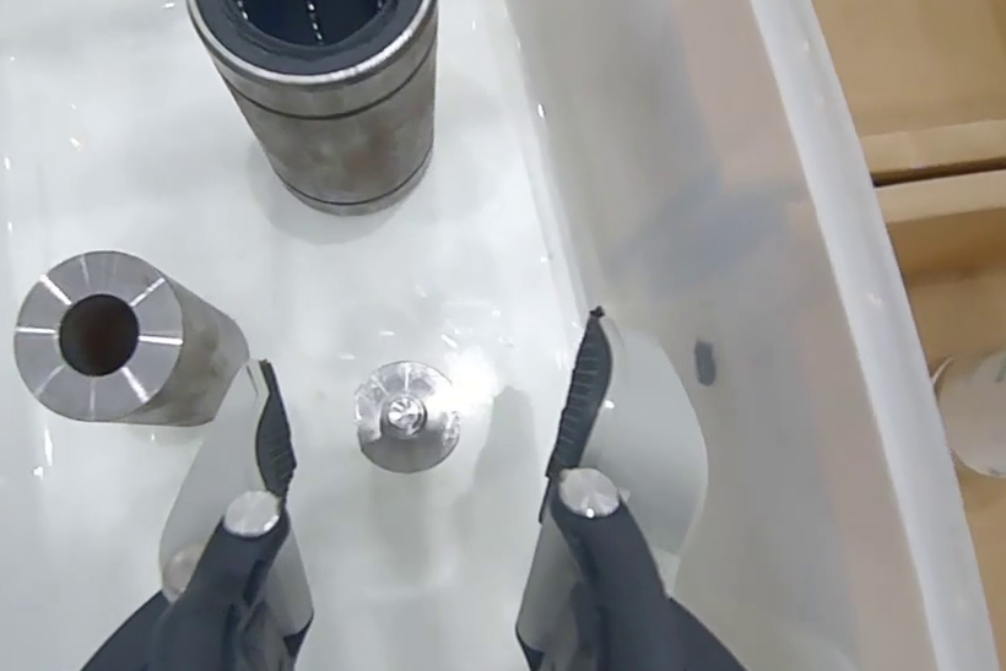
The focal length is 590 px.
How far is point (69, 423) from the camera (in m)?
0.174
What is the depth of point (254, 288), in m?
0.179
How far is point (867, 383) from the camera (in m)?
0.080
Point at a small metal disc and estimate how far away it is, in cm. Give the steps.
Position in the image: (405, 412)
Edges: (407, 362), (407, 472)
Span in pixels = 472 − 362 = 110 px
Actual span ≈ 3.3 cm
Distance = focal length × actual span / span in pixels = 590 × 3.3 / 110 = 17.7 cm
